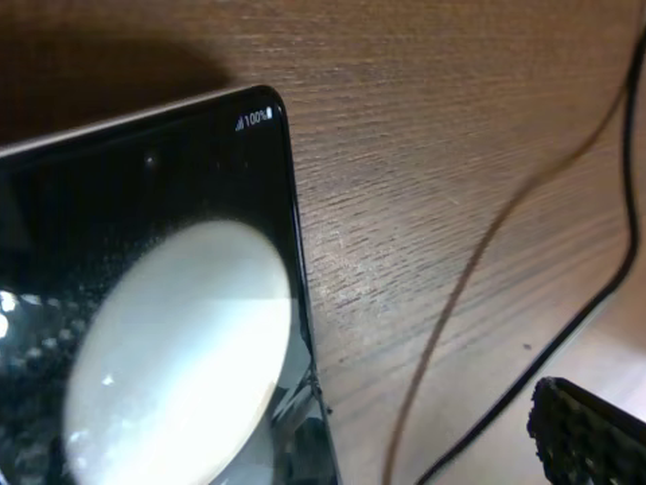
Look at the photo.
In this photo, of the spot at pixel (15, 392) and the spot at pixel (528, 385), the one closer to the camera is the spot at pixel (15, 392).
Taking depth into account, the spot at pixel (19, 140) and the spot at pixel (608, 294) are 33 centimeters apart.
A straight line from the spot at pixel (15, 392) to the spot at pixel (81, 224) would be 3 centimeters long.
